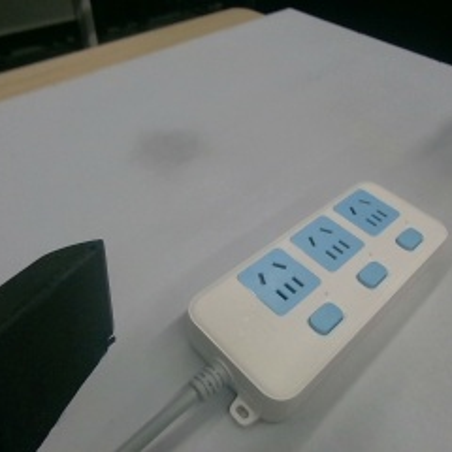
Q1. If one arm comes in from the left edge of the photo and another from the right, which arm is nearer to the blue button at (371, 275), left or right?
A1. right

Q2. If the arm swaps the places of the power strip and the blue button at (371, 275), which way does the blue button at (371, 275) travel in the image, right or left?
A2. left

